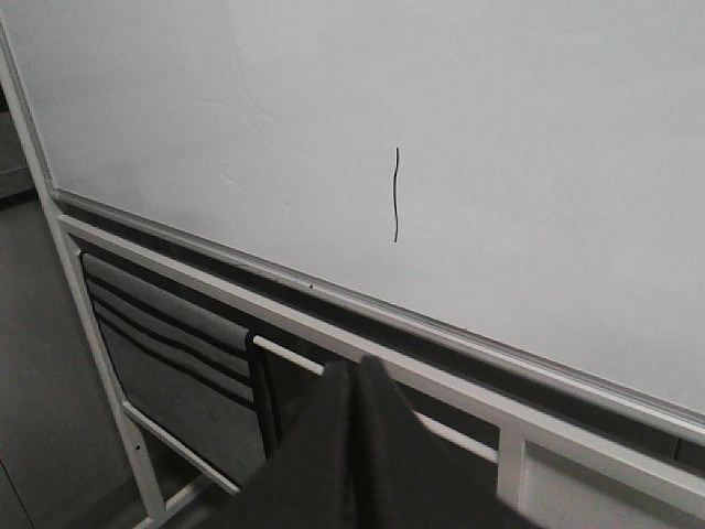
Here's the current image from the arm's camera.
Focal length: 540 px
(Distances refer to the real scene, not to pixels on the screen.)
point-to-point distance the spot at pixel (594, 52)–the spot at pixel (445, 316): 203 mm
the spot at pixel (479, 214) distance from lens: 350 mm
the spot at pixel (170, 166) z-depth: 570 mm
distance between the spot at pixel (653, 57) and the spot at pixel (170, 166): 460 mm
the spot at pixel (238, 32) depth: 432 mm
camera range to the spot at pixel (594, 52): 273 mm
